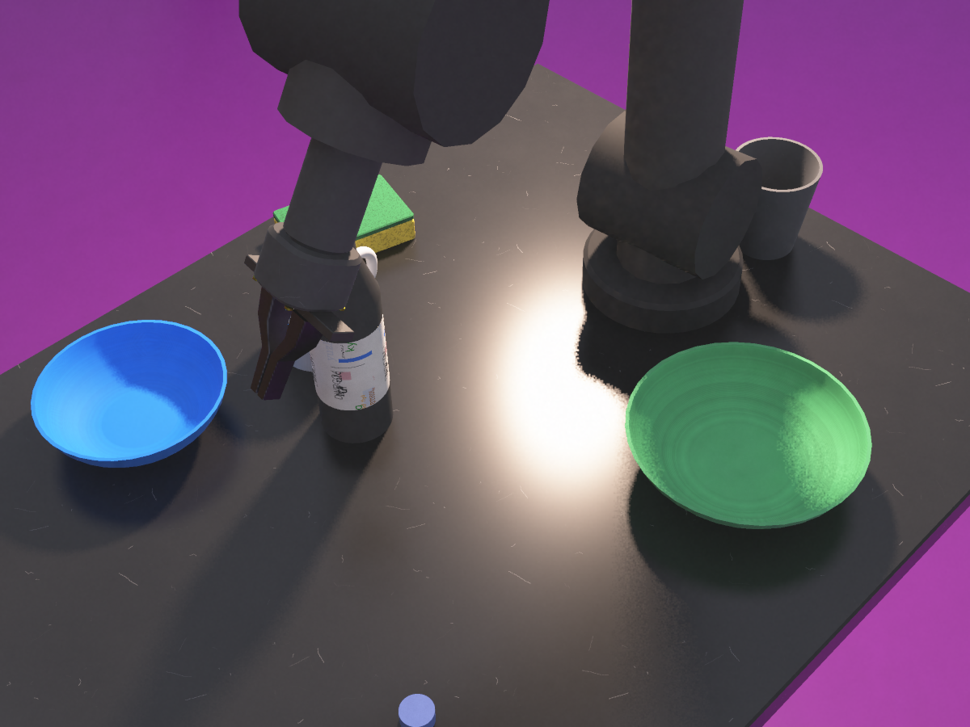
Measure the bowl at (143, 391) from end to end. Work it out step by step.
True span ~ 15.5 cm
Edge pixels: (31, 414), (226, 375)
Apparent span = sqrt((226 - 31)**2 + (414 - 375)**2) = 199 px
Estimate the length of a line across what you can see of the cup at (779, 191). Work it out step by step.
True span ~ 10.9 cm
Edge pixels: (778, 137), (782, 256)
Apparent span = sqrt((782 - 778)**2 + (256 - 137)**2) = 119 px
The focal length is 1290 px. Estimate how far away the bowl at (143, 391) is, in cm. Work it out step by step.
Depth = focal length * true span / apparent span = 1290 * 15.5 / 199 = 100.5 cm
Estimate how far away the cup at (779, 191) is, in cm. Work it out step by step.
Depth = focal length * true span / apparent span = 1290 * 10.9 / 119 = 118.2 cm
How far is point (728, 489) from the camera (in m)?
1.005
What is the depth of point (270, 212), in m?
2.666
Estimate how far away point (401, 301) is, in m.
1.168
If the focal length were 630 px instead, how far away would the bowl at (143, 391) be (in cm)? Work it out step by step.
Depth = focal length * true span / apparent span = 630 * 15.5 / 199 = 49.1 cm
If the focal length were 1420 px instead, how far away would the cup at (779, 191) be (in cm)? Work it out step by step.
Depth = focal length * true span / apparent span = 1420 * 10.9 / 119 = 130.1 cm
